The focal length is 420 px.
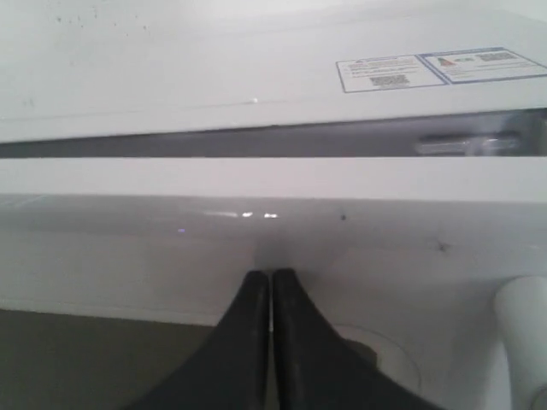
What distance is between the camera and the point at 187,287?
0.432ft

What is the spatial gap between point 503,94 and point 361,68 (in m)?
0.079

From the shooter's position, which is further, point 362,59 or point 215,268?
point 362,59

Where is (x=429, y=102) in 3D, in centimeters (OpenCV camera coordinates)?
(6.1, -3.3, 16.4)

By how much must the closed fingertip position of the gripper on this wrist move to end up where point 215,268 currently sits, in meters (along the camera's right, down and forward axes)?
(-0.016, -0.008, 0.005)

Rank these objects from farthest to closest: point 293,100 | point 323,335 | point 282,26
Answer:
point 282,26 > point 293,100 > point 323,335

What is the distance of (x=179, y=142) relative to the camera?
16.9cm

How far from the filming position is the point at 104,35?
45.5 cm

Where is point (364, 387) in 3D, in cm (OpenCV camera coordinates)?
(1.4, 3.0, 6.3)

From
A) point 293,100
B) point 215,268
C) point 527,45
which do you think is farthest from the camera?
point 527,45

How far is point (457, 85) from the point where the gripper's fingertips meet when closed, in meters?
0.123

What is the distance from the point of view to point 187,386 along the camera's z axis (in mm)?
64

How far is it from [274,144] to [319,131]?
0.059 feet

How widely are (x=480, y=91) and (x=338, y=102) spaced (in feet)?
0.181

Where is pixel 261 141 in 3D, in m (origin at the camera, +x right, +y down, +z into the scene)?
(-0.004, -0.018, 0.164)

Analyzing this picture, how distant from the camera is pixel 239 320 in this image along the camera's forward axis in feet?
0.284

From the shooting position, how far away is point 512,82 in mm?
173

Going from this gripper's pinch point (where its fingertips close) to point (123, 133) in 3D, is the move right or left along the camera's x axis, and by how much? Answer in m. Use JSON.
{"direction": "left", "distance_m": 0.060}

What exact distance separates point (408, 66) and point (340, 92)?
0.170 ft

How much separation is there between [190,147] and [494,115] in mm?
113

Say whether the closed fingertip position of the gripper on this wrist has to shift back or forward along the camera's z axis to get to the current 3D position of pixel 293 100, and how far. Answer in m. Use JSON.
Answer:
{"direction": "forward", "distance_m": 0.067}

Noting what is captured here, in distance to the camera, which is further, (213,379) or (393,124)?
(393,124)

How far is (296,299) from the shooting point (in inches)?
3.76

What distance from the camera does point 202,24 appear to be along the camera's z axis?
439 mm

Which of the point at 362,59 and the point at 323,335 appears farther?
the point at 362,59

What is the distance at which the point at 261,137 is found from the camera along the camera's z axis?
6.42 inches
